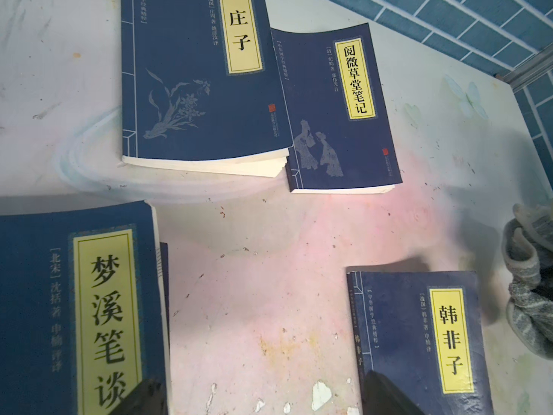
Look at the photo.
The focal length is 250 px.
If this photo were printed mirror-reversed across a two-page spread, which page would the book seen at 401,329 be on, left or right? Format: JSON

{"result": "left"}

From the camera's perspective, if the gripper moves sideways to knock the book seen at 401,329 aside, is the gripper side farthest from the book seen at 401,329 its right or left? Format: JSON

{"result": "left"}

